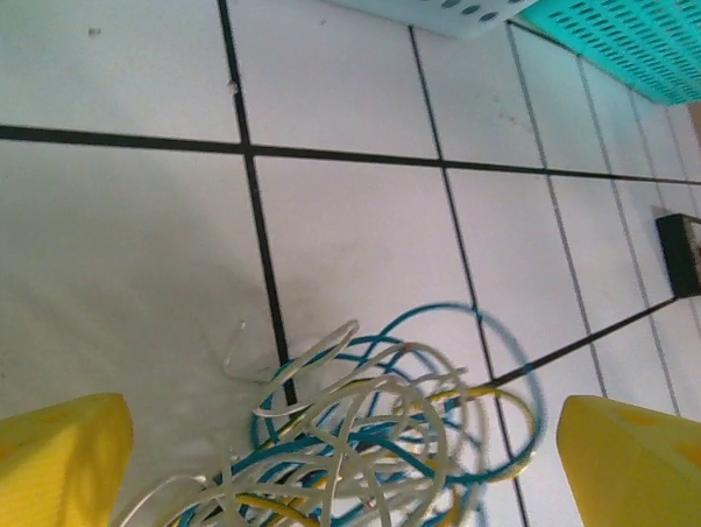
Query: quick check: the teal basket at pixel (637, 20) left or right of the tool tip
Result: right
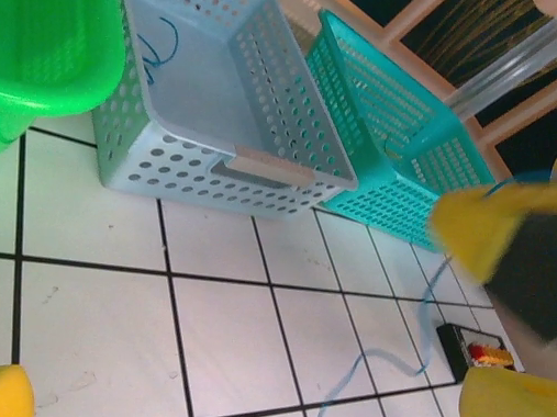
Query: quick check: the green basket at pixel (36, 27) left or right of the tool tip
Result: left
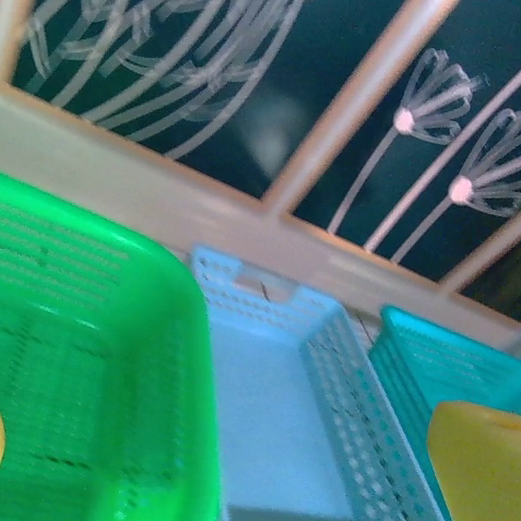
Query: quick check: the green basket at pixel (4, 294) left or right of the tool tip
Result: left
